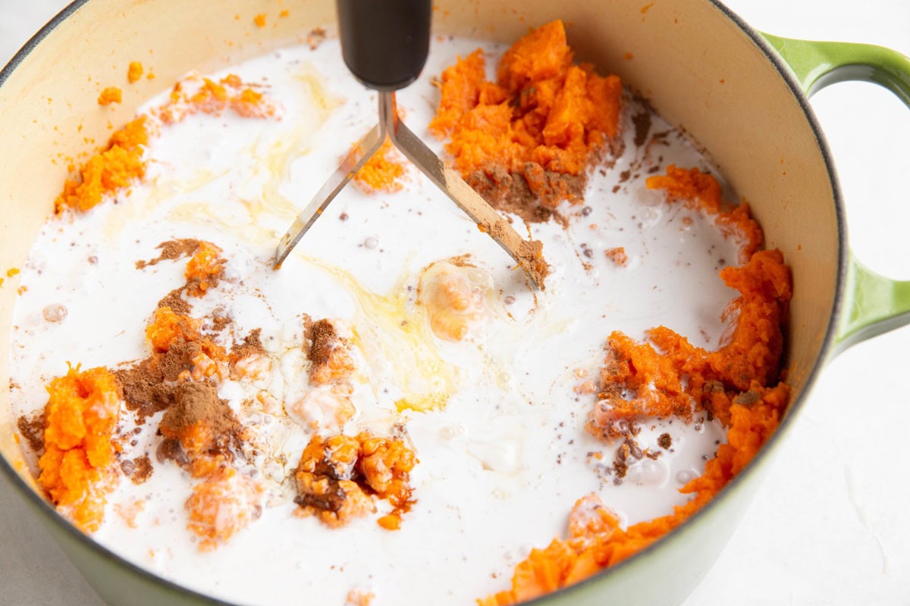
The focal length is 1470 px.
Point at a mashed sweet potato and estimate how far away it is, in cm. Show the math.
Location: (528, 117)
Endpoints: (435, 133), (619, 99)
Size in pixels = √((619 - 435)² + (133 - 99)²) = 187 px
Physical size ≈ 6.1 cm
Depth = focal length × physical size / size in pixels = 1470 × 6.1 / 187 = 48.0 cm
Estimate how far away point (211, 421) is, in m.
0.416
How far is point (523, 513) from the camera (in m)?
0.413
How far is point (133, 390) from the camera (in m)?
0.427
